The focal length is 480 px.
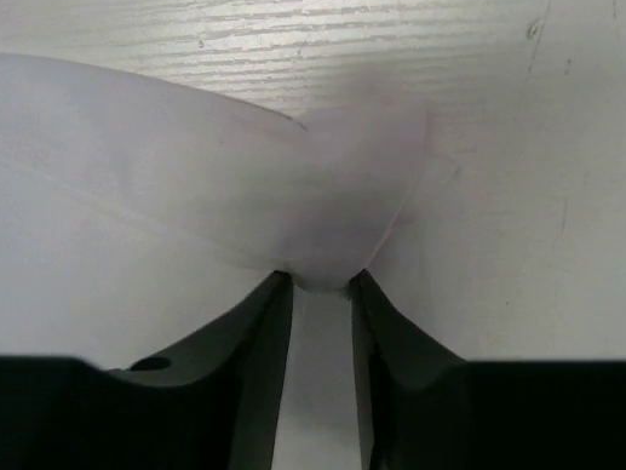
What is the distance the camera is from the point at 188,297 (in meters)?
0.163

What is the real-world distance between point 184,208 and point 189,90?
0.037 meters

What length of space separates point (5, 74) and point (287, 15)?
8.6 cm

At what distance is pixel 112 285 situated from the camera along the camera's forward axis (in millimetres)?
164

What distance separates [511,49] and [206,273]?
0.117 metres

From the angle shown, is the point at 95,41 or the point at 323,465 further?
the point at 323,465

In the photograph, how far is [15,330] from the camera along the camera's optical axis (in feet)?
0.564

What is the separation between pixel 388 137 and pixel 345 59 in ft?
0.084

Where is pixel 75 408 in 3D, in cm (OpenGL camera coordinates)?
(-1.8, -1.3, -3.7)

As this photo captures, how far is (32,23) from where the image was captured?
13.9 centimetres

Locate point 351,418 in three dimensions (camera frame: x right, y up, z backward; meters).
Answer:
(0.014, -0.067, -0.174)

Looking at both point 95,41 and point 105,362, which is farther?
point 105,362

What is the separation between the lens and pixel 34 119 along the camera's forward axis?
14.8 cm

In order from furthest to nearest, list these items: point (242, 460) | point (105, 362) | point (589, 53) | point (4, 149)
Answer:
point (105, 362) → point (4, 149) → point (589, 53) → point (242, 460)

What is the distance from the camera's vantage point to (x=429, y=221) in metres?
0.149

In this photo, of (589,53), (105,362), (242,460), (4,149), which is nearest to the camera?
(242,460)

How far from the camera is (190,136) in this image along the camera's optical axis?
14.6 centimetres

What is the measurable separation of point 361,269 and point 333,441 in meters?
0.070

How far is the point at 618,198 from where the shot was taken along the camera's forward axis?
142 mm

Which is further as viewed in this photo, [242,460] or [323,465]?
[323,465]

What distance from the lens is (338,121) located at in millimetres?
141

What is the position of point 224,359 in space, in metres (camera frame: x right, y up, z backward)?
(-0.014, -0.020, -0.079)

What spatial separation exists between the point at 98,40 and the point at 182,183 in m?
0.047
